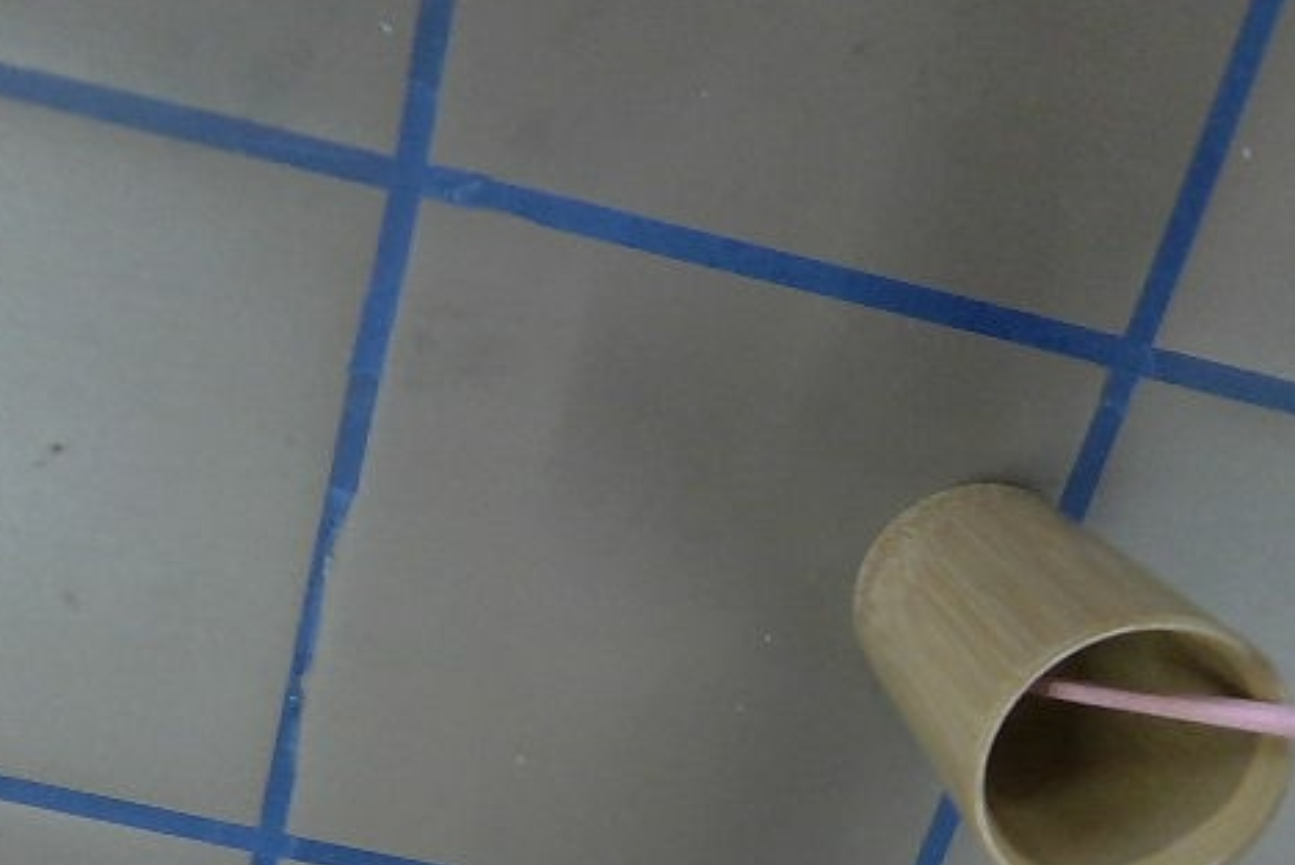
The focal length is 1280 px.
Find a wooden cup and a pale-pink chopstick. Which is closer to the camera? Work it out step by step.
Wooden cup: pixel (1111, 811), depth ≈ 36.0 cm
Pale-pink chopstick: pixel (1263, 717), depth ≈ 31.4 cm
Compare the depths: 31.4 < 36.0
Answer: pale-pink chopstick
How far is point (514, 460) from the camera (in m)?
0.417
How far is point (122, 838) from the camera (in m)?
0.464
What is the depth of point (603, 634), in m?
0.438
